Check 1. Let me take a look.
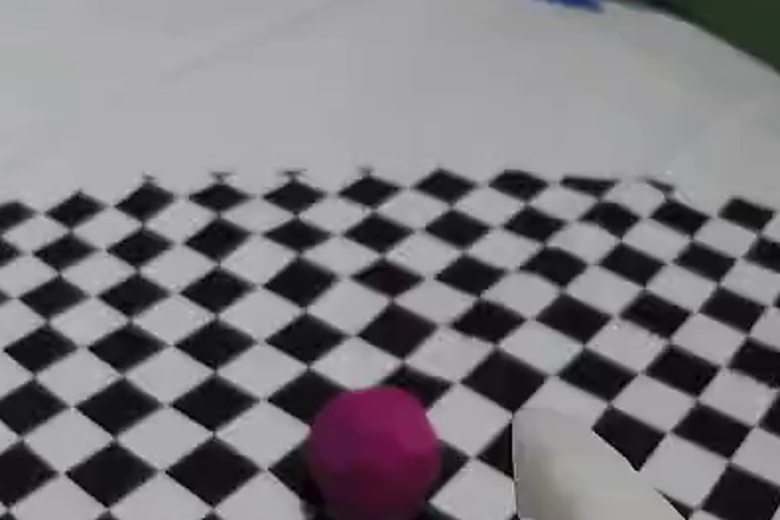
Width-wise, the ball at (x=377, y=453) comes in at 3 cm.
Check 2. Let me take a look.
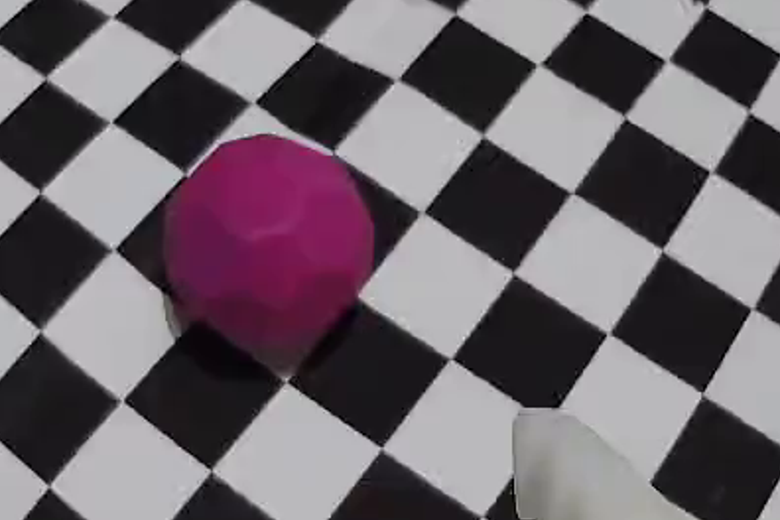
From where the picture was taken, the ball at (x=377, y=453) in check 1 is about 26 cm away.
